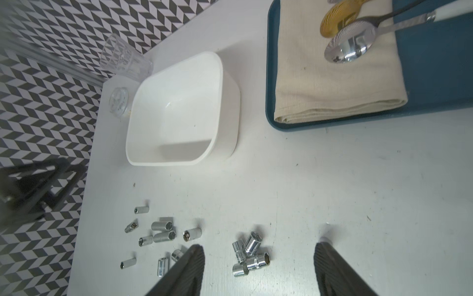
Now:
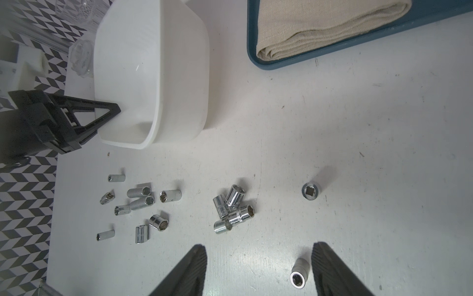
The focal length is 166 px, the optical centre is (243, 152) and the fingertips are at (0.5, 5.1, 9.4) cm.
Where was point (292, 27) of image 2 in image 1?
[306, 104]
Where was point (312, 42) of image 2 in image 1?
[323, 116]
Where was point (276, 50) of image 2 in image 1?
[291, 118]
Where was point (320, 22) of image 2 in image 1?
[330, 103]
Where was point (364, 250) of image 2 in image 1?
out of view
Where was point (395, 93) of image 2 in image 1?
[397, 168]
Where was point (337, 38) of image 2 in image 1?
[345, 115]
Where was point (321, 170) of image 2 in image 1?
[332, 228]
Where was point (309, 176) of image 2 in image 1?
[321, 232]
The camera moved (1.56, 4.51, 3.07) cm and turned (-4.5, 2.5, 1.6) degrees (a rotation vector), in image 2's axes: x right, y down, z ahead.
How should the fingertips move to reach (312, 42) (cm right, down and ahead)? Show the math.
In image 1: (323, 116)
Lens distortion: small, but non-square pixels can throw off triangulation
Estimated depth ≈ 17.5 cm
Right of the camera ≈ 7.2 cm
Down from the camera ≈ -10.8 cm
Offset = (right, down, depth) - fingertips = (7.2, -10.8, 17.5) - (0.5, 5.1, 9.4) = (6.7, -15.9, 8.1) cm
Between the fingers? no
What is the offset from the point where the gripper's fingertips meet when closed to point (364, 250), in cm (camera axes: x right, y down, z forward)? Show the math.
In image 1: out of view, so can't triangulate
Estimated depth ≈ 14.2 cm
Right of the camera ≈ 10.4 cm
Down from the camera ≈ 7.9 cm
Offset = (right, down, depth) - fingertips = (10.4, 7.9, 14.2) - (0.5, 5.1, 9.4) = (9.9, 2.8, 4.8) cm
Between the fingers? no
